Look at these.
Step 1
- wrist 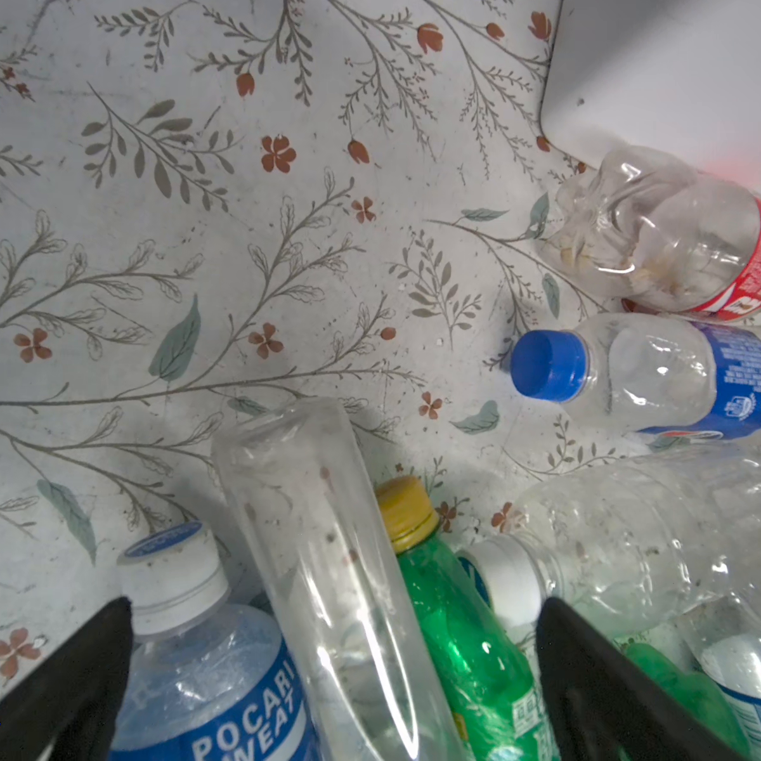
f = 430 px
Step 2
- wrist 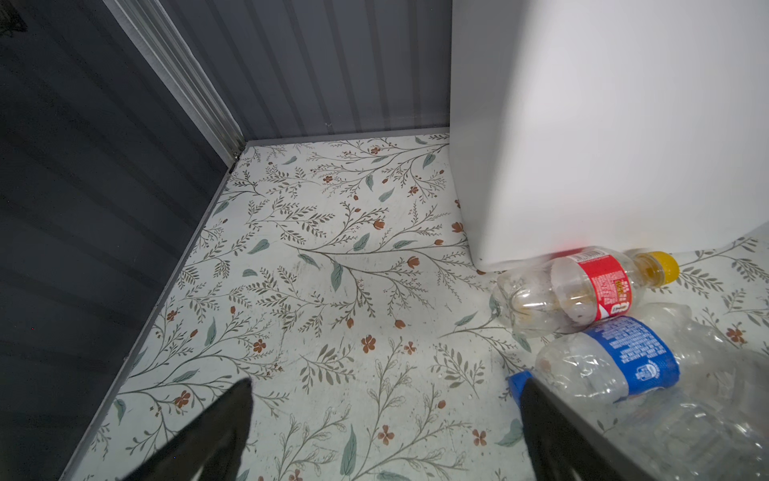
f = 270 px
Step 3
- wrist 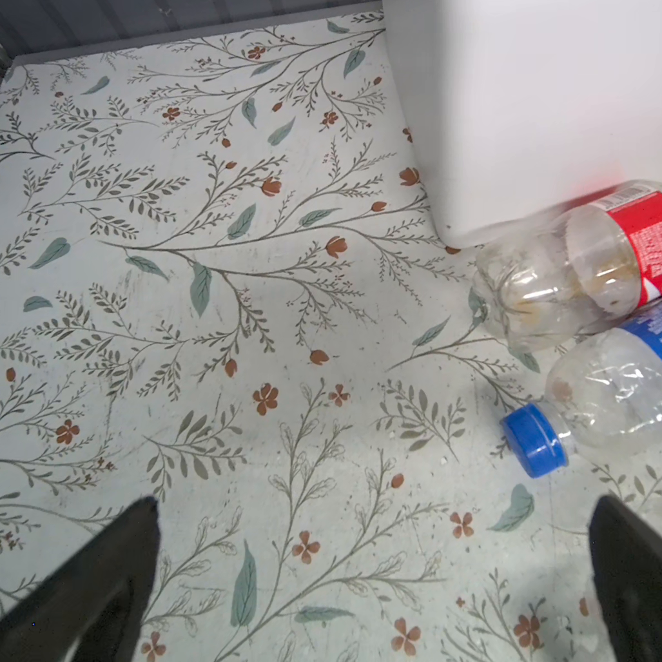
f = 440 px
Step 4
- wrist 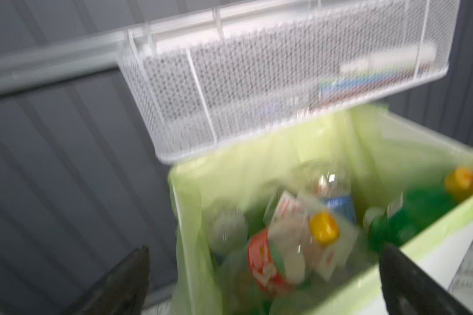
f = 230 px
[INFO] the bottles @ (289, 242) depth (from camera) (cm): 24.4
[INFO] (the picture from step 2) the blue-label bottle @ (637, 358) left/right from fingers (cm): 19.3 right
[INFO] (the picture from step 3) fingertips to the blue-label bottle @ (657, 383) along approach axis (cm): 9.1
